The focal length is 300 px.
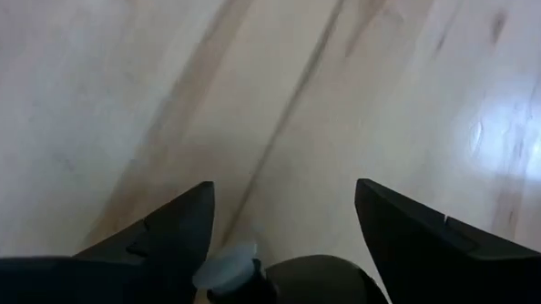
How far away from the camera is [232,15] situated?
0.395 ft

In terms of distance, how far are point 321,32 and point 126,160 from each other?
0.319 ft

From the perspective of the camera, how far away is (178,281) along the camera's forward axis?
7.3cm

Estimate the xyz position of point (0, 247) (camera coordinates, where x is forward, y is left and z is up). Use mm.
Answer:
(96, 89, -32)

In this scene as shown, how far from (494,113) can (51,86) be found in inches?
7.93

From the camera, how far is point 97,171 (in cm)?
10.5

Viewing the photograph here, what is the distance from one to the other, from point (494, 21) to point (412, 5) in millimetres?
52

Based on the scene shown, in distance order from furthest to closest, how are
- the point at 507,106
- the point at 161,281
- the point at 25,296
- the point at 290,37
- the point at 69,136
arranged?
the point at 507,106 → the point at 290,37 → the point at 69,136 → the point at 161,281 → the point at 25,296

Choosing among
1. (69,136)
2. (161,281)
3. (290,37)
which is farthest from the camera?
(290,37)

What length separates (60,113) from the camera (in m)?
0.102

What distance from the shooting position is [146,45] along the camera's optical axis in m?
0.111

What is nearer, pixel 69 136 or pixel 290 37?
pixel 69 136

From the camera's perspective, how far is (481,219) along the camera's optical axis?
0.149 m

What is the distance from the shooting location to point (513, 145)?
15.8 centimetres

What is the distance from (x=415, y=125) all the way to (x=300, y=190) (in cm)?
6.6

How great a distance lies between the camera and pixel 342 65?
0.436 ft

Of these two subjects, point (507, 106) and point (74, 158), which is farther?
point (507, 106)

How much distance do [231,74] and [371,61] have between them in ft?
0.215

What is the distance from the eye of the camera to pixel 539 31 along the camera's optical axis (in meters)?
0.167

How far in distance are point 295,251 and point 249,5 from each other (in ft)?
0.343

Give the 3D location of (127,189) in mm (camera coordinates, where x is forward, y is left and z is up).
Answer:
(107, 52, -14)

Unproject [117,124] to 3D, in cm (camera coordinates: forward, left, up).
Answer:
(10.7, 5.6, 1.0)

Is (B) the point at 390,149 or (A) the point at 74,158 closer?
(A) the point at 74,158
